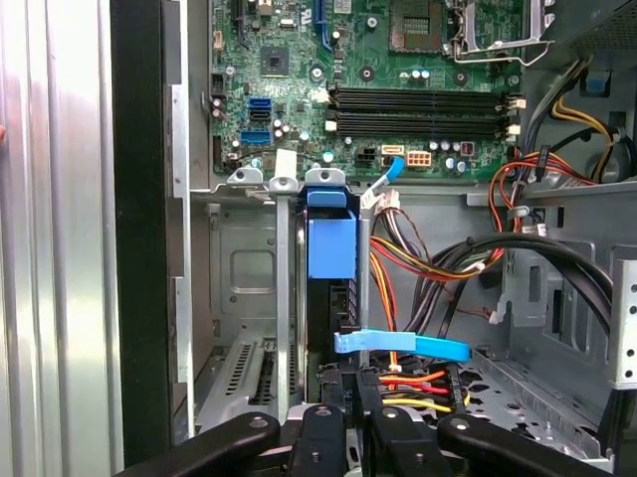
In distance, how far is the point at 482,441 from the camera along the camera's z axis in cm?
10.1

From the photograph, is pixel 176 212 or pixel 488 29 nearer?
pixel 176 212

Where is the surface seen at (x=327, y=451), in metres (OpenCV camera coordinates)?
(0.002, 0.049, 0.091)

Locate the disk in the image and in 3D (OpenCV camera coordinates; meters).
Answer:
[331,248], at (0.006, 0.002, 0.174)

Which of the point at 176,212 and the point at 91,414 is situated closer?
the point at 176,212

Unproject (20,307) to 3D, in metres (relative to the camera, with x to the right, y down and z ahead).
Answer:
(-0.244, 0.053, 0.319)

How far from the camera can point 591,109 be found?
33.0cm

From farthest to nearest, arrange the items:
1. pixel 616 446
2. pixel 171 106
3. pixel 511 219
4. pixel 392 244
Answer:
1. pixel 511 219
2. pixel 392 244
3. pixel 616 446
4. pixel 171 106

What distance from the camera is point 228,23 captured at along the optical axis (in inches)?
11.77

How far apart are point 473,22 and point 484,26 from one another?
1.4cm

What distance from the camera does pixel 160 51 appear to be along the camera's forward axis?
0.148 m

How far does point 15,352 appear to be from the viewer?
321 millimetres

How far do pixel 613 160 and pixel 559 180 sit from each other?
3.78 inches

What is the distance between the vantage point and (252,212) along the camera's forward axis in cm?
32.3

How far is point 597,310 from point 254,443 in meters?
0.204

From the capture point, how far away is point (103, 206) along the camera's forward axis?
31.9 cm

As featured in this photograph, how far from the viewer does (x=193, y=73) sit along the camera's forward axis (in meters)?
0.263

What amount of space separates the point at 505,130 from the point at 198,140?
23.0 cm
